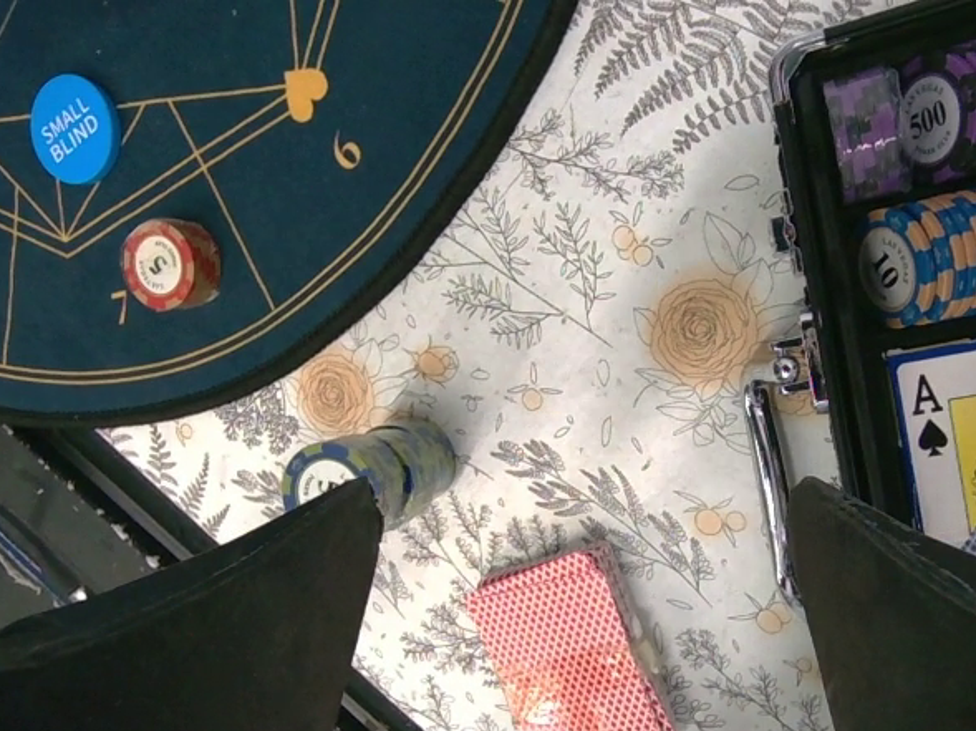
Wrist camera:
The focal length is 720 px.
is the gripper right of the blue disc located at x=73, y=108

yes

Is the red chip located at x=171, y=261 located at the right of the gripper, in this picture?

no

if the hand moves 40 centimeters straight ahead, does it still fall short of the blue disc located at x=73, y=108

no

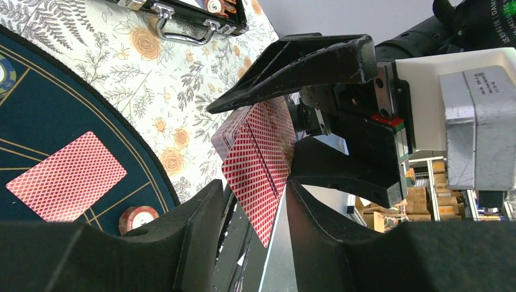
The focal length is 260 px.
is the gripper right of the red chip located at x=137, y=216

yes

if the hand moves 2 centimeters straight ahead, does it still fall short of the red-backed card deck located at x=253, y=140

yes

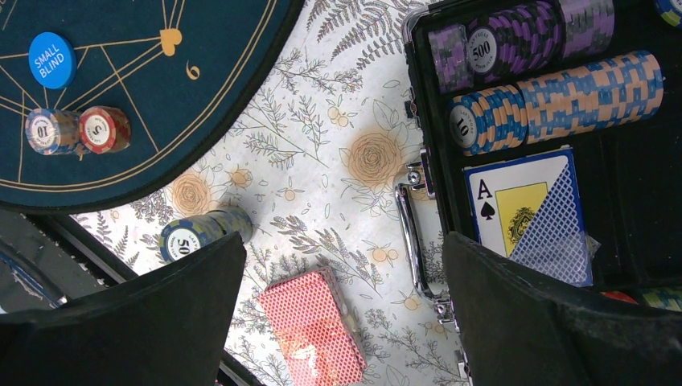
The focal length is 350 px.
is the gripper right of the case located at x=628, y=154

no

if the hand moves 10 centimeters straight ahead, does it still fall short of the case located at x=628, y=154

no

